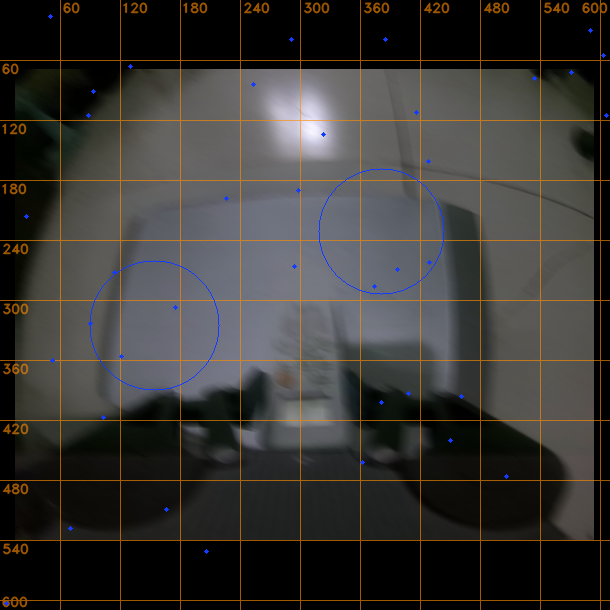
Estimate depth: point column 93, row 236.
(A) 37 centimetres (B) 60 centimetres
A
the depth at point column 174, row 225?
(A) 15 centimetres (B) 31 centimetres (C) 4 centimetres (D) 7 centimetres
B
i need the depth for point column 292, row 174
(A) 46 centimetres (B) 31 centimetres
B
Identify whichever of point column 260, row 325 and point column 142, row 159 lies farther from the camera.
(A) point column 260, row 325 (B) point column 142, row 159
B
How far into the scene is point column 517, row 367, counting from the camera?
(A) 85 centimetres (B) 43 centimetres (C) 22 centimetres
C
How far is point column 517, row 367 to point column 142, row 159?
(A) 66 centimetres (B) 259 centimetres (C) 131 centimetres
A
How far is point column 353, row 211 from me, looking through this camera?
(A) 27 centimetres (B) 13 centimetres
A
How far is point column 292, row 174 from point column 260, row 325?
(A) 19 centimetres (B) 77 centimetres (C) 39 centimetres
A
